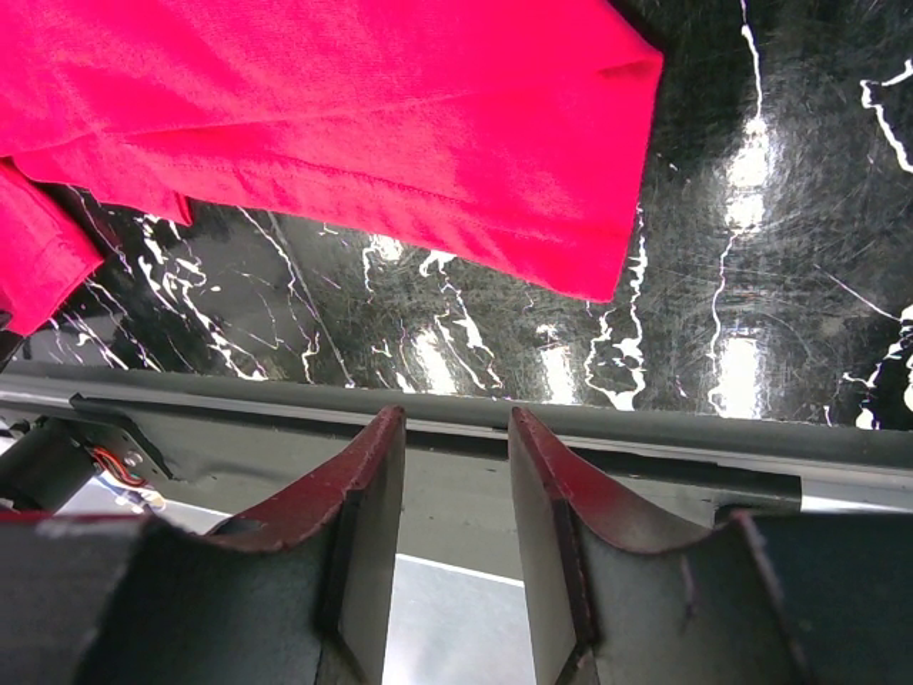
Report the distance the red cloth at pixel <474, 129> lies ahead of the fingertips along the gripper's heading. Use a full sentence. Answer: In the pointing direction, the distance still to close between the jaws and the red cloth at pixel <474, 129> is 8.5cm.
